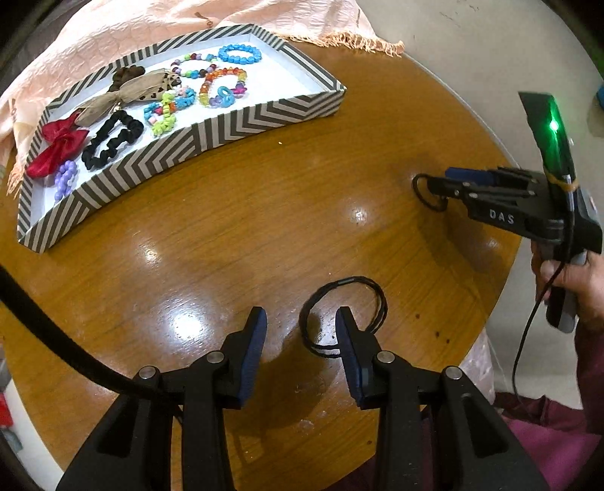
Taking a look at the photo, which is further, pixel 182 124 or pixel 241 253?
pixel 182 124

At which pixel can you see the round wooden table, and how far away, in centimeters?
[264,212], 16.3 centimeters

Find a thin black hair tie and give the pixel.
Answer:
(381, 297)

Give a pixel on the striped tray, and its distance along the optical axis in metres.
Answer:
[234,125], 0.155 metres

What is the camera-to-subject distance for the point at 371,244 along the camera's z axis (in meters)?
0.172

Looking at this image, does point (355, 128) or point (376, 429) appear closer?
point (376, 429)

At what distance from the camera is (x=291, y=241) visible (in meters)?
0.160

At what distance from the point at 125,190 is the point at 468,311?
1.047ft

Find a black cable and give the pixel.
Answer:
(45, 325)

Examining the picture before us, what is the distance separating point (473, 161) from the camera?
0.256 m

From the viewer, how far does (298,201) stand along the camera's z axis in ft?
0.561

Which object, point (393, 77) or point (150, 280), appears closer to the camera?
point (150, 280)

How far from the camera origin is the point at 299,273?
15.5 centimetres

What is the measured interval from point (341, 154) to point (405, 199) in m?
0.072

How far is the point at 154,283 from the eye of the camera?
0.431 feet

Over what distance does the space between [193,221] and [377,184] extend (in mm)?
155

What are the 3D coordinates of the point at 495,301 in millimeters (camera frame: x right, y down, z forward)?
(215, 53, 187)

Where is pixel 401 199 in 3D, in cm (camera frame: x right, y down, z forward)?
(9.1, -4.9, 19.4)

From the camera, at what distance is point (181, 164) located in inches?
6.30

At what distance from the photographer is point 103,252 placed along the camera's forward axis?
0.127 metres
